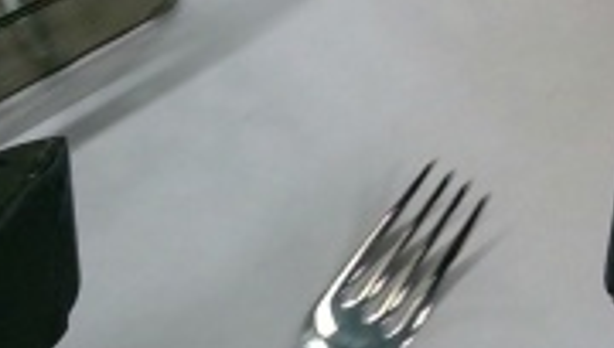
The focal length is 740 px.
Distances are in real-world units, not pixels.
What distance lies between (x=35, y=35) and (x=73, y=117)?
0.087ft

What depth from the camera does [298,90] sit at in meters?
0.225

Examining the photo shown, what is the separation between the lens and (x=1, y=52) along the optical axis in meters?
0.194

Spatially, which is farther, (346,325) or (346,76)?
(346,76)

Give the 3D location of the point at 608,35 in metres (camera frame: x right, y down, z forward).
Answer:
(0.101, -0.046, 0.248)

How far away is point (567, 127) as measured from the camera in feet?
0.746

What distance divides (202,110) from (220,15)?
1.48 inches

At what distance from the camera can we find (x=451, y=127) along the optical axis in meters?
0.224

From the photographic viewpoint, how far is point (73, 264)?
9.7 cm

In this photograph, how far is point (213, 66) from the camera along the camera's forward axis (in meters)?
0.227

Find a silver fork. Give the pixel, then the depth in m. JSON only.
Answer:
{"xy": [366, 315], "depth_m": 0.192}

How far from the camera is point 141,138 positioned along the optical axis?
0.695 feet

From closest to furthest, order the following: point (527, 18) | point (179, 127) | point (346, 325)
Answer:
1. point (346, 325)
2. point (179, 127)
3. point (527, 18)

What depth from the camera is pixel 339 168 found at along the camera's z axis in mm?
213

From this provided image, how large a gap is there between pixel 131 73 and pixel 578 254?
0.456 feet

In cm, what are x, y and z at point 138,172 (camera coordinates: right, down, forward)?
(-4.7, -0.1, 20.6)

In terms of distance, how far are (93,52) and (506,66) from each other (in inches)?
5.12

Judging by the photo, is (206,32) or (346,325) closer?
(346,325)
